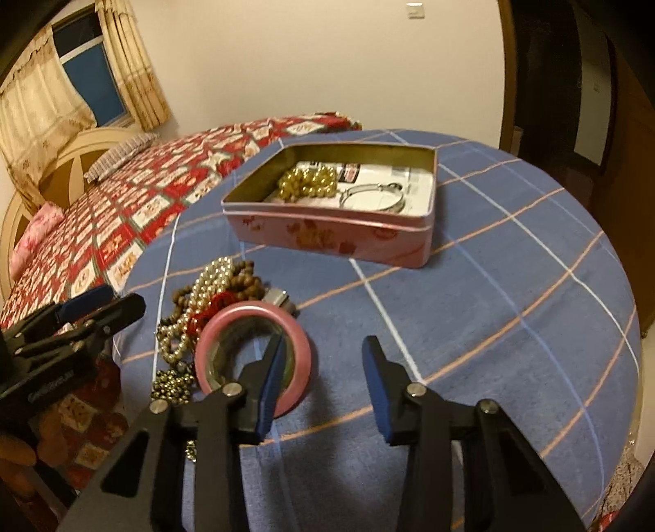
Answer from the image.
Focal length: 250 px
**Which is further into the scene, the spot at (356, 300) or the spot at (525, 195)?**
the spot at (525, 195)

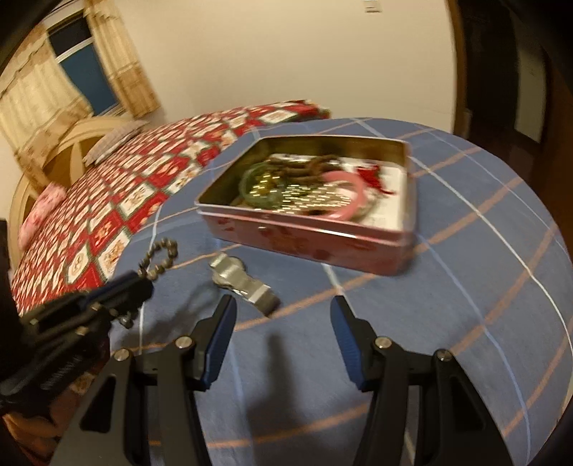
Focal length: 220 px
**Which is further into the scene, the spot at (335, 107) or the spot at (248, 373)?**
the spot at (335, 107)

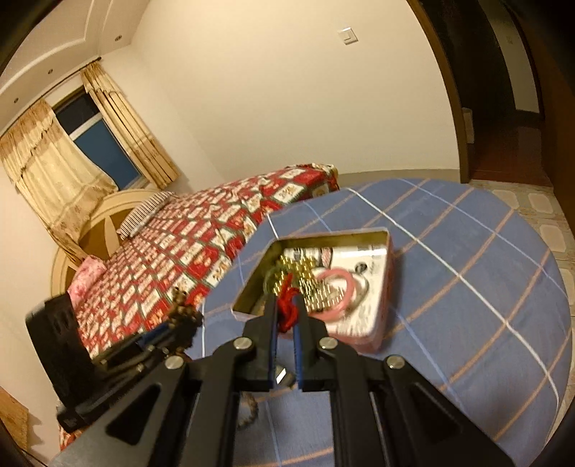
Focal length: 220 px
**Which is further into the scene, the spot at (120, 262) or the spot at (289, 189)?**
the spot at (120, 262)

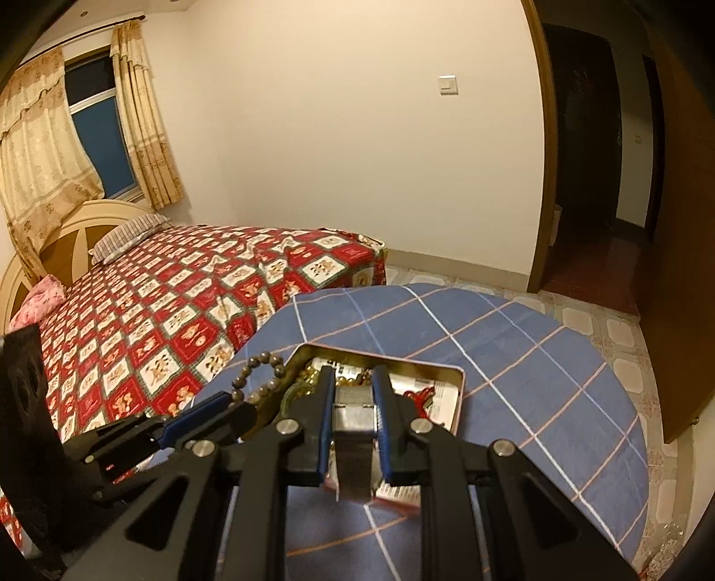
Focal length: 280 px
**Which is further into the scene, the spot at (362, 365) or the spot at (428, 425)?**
the spot at (362, 365)

